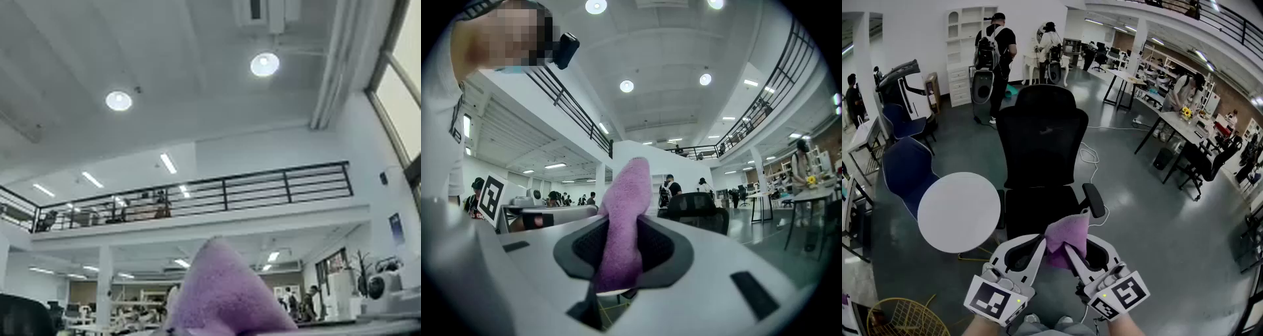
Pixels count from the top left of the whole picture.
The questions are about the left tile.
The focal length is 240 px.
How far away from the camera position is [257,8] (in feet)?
9.26

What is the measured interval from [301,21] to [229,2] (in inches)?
48.85

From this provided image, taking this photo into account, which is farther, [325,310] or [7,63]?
[325,310]

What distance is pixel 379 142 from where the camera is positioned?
3457 millimetres

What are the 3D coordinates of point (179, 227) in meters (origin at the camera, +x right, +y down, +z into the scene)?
(-0.540, 1.040, 4.034)

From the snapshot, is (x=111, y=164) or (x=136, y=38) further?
(x=111, y=164)

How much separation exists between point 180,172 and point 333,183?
4.24 metres

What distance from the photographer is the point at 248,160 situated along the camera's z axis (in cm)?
490.1

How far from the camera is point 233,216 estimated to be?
156.14 inches

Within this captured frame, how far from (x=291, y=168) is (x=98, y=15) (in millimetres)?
4369

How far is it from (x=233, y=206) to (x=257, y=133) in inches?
65.29

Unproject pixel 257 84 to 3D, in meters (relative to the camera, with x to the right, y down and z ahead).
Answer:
(1.026, -1.800, 5.195)

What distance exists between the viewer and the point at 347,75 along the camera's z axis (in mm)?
3796

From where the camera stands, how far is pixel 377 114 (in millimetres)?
3613

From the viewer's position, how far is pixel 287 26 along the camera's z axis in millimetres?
3967

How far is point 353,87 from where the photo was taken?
3854 millimetres

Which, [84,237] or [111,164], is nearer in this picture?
[84,237]

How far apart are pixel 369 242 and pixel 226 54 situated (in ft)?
13.99

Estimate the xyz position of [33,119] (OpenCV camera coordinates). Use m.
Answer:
(-4.290, -1.419, 5.019)

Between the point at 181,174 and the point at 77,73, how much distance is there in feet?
13.17

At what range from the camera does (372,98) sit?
374.2cm
